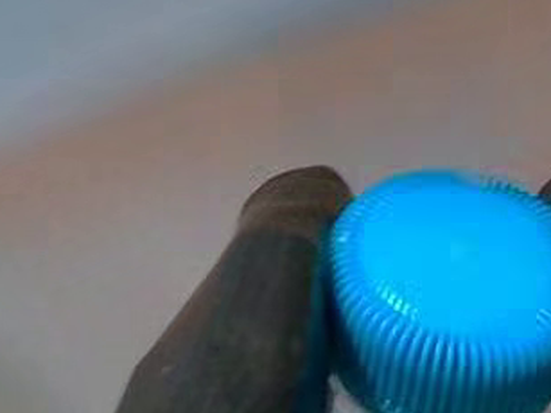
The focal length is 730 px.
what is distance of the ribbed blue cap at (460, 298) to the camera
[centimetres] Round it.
7
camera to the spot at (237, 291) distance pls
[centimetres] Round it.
7
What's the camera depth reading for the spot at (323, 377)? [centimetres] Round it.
7
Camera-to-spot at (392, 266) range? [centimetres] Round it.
7
